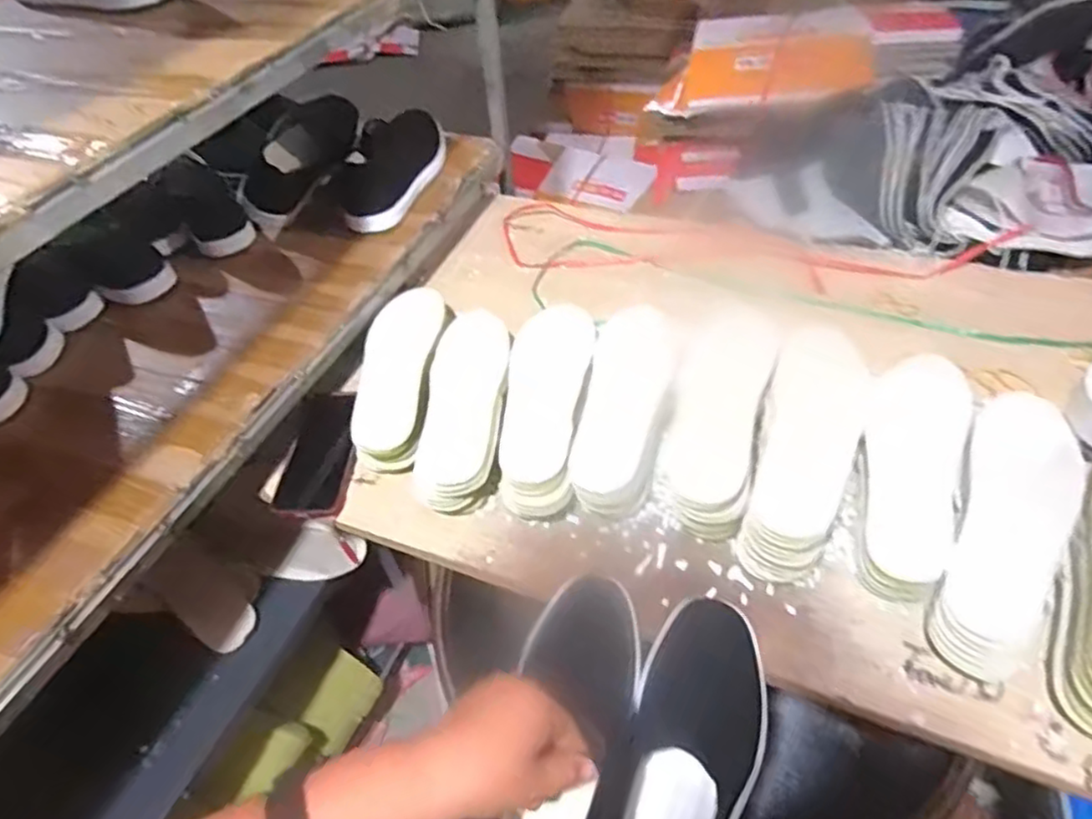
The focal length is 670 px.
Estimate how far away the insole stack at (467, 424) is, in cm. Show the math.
Edge pixels: (480, 309), (445, 513)
Actual size ≈ 22.9 cm
Size in the image = √((480 - 445)² + (513 - 309)²) = 207 px
Depth = focal length · actual size / size in the image = 670 · 22.9 / 207 = 74.1 cm
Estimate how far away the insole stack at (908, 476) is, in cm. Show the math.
Edge pixels: (928, 353), (892, 599)
Actual size ≈ 23.7 cm
Size in the image = √((928 - 892)² + (599 - 353)²) = 249 px
Depth = focal length · actual size / size in the image = 670 · 23.7 / 249 = 63.8 cm
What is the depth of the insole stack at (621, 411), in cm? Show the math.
Edge pixels: (646, 306), (600, 514)
Actual size ≈ 23.0 cm
Size in the image = √((646 - 600)² + (514 - 306)²) = 213 px
Depth = focal length · actual size / size in the image = 670 · 23.0 / 213 = 72.3 cm
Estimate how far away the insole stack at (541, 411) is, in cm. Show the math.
Edge pixels: (560, 304), (526, 518)
Actual size ≈ 23.9 cm
Size in the image = √((560 - 526)² + (518 - 304)²) = 217 px
Depth = focal length · actual size / size in the image = 670 · 23.9 / 217 = 73.8 cm
